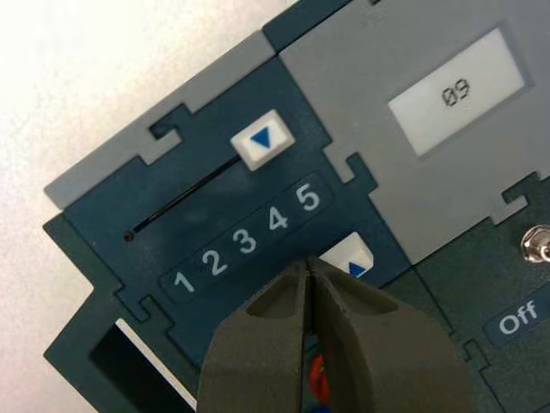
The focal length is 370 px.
Input: distance from the point at (314, 172) to the display near (458, 93), in cm?
Output: approximately 6.3 cm
Input: Any top slider in view?
Output: yes
